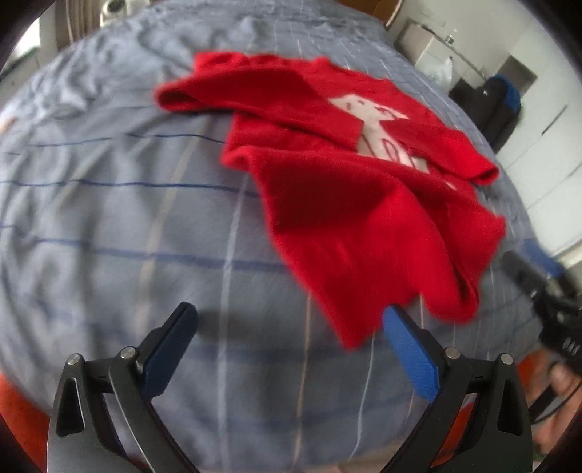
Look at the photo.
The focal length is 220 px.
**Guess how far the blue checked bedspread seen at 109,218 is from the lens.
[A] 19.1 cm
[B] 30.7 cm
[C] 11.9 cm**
C

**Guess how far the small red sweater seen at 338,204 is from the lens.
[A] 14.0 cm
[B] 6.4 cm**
A

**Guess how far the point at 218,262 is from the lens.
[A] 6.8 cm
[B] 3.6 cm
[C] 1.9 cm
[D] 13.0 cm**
D

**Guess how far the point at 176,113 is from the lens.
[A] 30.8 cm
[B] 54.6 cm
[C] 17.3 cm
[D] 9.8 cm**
C

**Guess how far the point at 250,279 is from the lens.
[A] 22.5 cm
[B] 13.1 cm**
B

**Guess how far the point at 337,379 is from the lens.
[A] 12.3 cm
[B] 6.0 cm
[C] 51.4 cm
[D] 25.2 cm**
A

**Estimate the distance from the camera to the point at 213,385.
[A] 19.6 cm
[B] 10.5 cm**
B

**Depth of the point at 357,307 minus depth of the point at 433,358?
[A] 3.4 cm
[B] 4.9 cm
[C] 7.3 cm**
C

